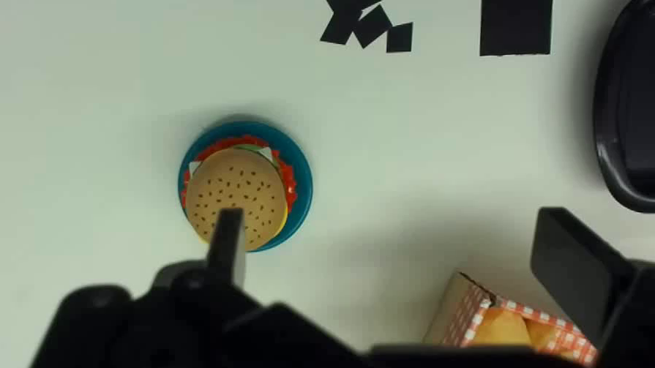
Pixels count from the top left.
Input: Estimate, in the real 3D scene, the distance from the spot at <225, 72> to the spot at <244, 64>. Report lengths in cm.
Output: 1.5 cm
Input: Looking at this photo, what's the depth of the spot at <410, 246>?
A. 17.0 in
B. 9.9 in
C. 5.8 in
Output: A
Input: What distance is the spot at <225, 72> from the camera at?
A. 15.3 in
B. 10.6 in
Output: A
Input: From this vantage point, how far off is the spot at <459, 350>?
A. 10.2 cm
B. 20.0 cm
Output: A
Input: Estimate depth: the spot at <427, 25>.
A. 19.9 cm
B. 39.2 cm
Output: B
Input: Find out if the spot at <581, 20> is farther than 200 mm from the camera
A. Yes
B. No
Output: A
